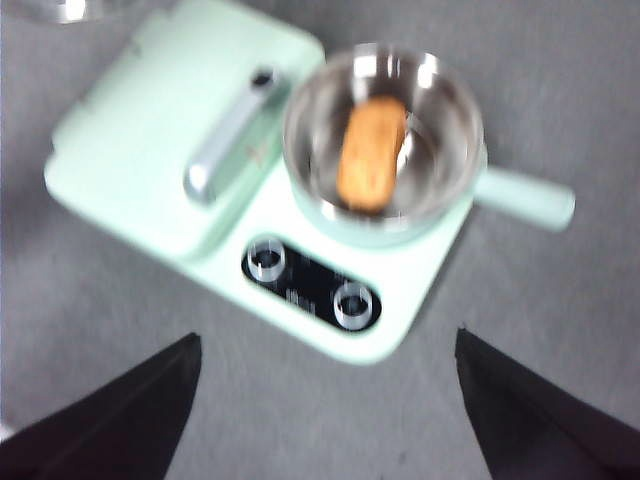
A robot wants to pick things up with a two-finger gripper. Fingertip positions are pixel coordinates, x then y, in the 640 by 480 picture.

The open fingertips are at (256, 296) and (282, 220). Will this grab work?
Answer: No

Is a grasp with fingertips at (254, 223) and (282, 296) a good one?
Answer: Yes

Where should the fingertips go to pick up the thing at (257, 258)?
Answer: [[258, 224], [279, 294]]

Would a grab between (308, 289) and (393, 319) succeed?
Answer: Yes

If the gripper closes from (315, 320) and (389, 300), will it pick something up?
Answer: Yes

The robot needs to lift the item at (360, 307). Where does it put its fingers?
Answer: [[323, 316], [379, 296]]

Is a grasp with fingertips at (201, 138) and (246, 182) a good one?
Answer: Yes

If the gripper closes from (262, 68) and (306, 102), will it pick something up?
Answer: No

